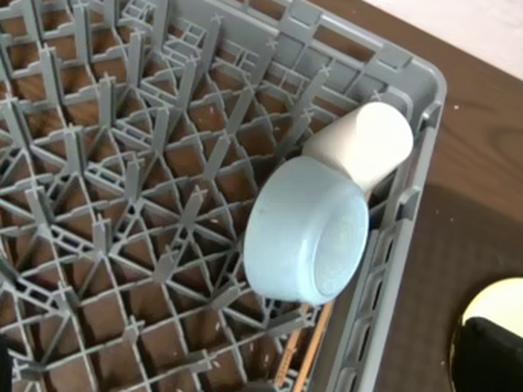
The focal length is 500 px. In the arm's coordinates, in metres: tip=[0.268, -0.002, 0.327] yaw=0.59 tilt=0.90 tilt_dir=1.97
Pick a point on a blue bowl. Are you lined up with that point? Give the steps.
Blue bowl: at (305, 238)
Going straight down, the gripper lands at: (123, 383)
Error right in the picture ~ 0.110 m
Error up in the picture ~ 0.092 m
Picture right, in the arm's axes = (cos(yaw), sin(yaw)) = (cos(0.59), sin(0.59)) = (0.831, 0.556)
Picture up, in the arm's axes = (-sin(yaw), cos(yaw)) = (-0.556, 0.831)
Move = error right * picture right + error up * picture up = 0.110 * (0.831, 0.556) + 0.092 * (-0.556, 0.831) = (0.040, 0.138) m
New position = tip + move = (0.268, -0.002) + (0.040, 0.138) = (0.308, 0.136) m
Distance to move = sqrt(0.040**2 + 0.138**2) = 0.144 m
Lined up (within 0.02 m)? 0.144 >= 0.02, so no
